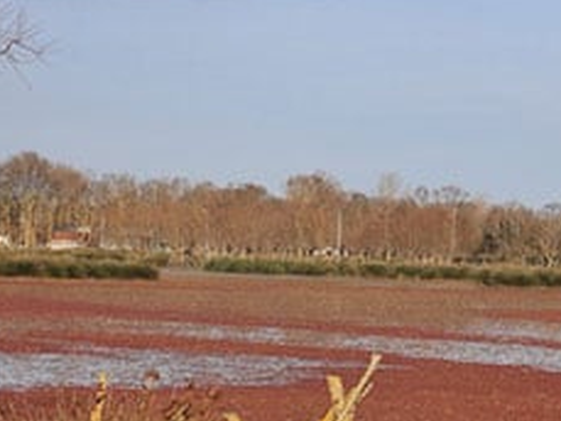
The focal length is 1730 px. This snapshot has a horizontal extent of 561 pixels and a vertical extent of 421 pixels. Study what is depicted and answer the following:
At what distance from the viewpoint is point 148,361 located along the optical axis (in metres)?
36.0

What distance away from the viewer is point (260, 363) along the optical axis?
36.4 meters

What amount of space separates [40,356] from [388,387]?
862cm

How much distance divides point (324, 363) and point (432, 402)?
875 centimetres

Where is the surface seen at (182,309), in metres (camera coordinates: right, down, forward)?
(-3.38, 3.43, 59.67)

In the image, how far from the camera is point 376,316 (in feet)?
198

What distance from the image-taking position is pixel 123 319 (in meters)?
52.0

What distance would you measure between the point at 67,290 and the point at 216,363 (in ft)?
126

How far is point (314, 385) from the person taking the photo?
31.5 meters

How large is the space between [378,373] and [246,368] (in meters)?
2.72

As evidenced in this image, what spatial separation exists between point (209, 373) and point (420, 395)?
5.52 metres

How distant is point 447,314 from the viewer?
6450 centimetres

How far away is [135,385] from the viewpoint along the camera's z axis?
2969 cm

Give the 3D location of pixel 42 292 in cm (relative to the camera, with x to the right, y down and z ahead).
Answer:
(-965, 334, 7039)

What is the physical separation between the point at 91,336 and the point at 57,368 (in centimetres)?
1038

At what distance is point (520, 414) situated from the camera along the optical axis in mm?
26558

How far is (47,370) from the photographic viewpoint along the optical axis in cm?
3252

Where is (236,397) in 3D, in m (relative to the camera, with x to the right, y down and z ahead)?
(-0.72, 3.07, 28.17)
